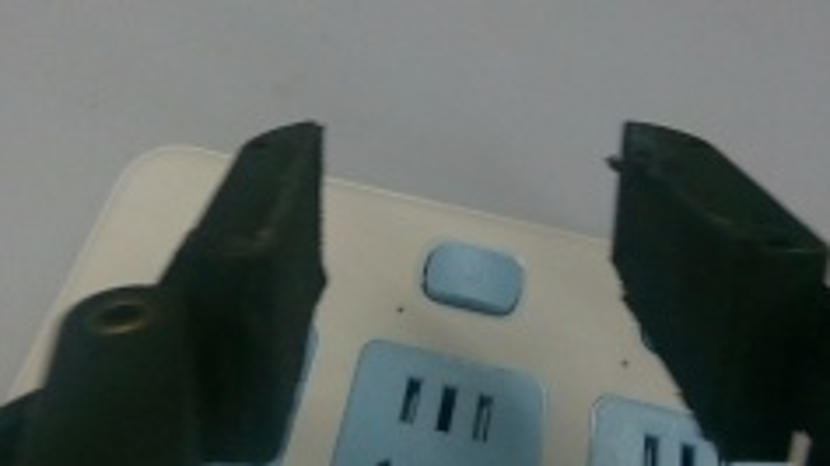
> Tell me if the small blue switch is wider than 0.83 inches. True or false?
False
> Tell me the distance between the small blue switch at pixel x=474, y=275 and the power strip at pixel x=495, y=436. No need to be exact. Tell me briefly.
Around 1 inch.
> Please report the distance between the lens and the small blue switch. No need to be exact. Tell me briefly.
Maybe 6 inches.
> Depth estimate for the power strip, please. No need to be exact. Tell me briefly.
Looks like 5 inches.
